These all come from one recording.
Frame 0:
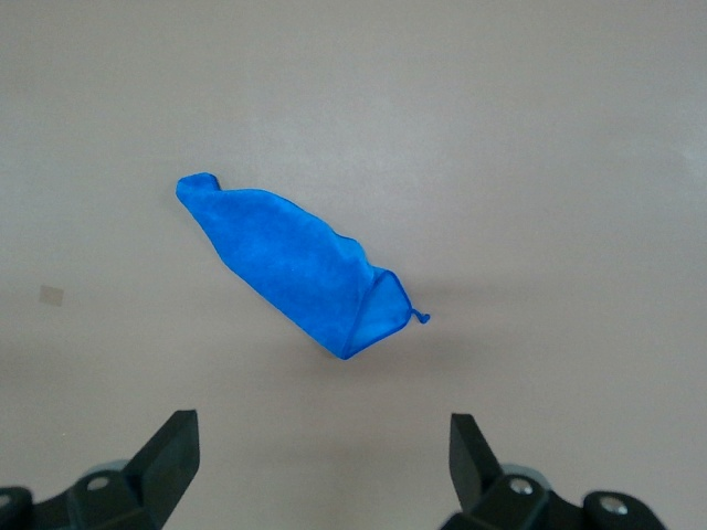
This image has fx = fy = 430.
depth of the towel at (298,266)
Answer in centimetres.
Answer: about 55.2 cm
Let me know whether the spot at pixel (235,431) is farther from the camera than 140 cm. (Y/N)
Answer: N
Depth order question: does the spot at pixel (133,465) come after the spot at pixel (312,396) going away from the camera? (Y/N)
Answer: N
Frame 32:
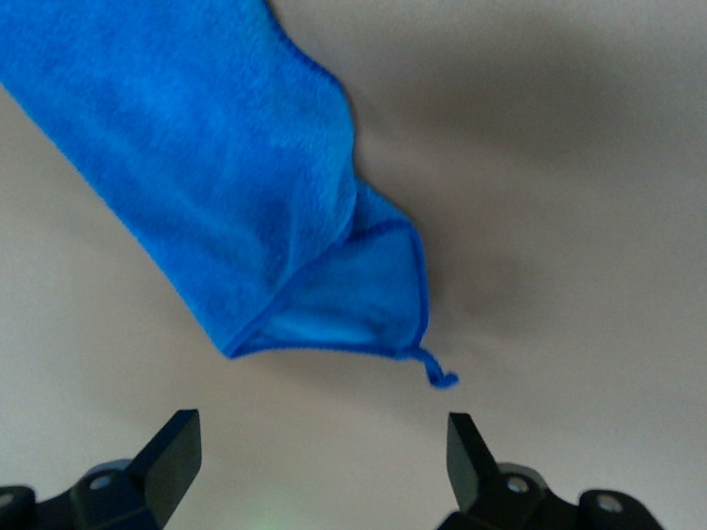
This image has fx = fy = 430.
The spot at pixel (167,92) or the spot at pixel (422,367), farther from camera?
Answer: the spot at pixel (422,367)
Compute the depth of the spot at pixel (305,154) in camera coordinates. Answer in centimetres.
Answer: about 15.9 cm
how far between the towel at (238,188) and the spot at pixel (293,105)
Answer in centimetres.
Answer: about 4.0 cm
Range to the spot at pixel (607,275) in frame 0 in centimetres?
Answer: about 56.2 cm
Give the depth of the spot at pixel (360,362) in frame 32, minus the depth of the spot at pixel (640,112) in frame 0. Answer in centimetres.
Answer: -30.3 cm
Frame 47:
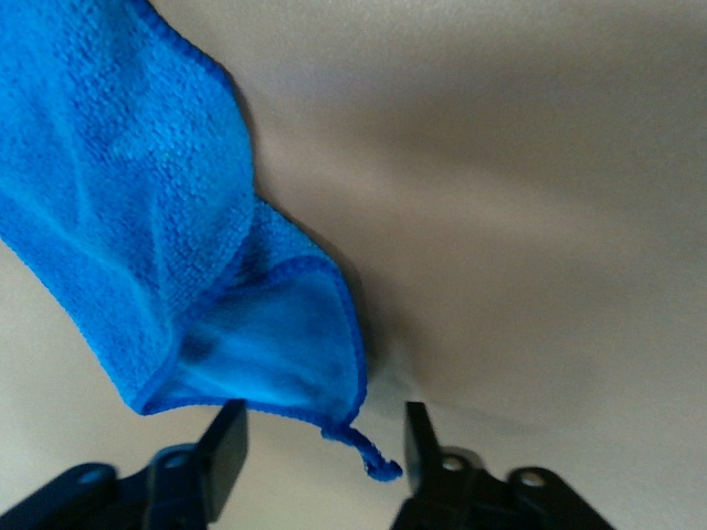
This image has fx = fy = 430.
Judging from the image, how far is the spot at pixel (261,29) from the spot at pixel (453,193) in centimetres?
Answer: about 6.7 cm
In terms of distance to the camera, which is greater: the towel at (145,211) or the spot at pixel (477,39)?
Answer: the towel at (145,211)
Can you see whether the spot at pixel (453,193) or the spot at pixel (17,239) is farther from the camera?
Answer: the spot at pixel (17,239)
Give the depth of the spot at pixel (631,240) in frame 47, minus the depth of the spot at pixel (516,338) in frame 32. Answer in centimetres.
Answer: -9.5 cm
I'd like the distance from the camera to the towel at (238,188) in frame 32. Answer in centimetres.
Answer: about 17.2 cm
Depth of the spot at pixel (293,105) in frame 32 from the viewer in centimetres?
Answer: about 15.6 cm
